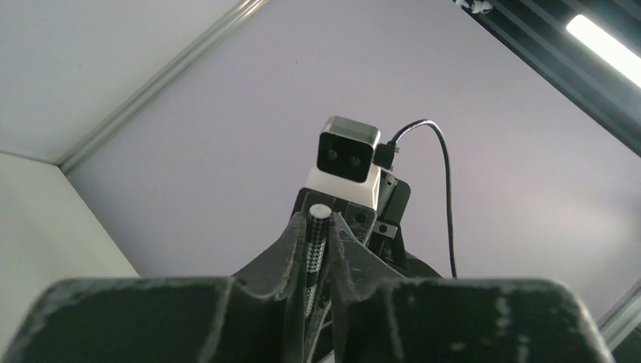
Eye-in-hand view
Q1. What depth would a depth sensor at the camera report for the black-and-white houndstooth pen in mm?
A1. 141mm or so.

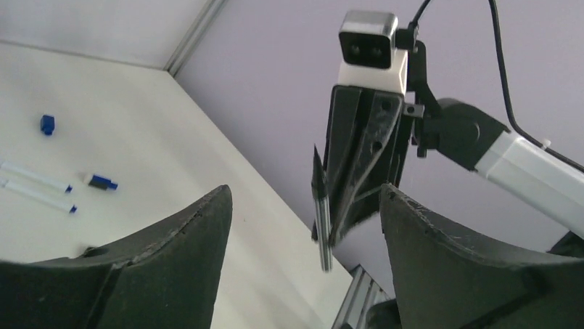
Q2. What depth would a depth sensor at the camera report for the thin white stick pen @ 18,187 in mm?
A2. 353mm or so.

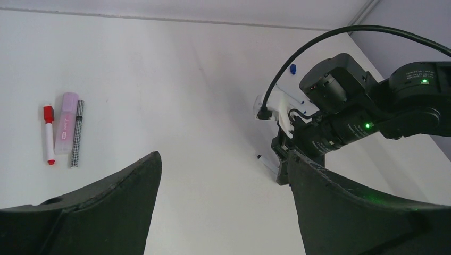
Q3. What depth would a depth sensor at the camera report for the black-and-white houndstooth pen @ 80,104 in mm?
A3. 405mm or so.

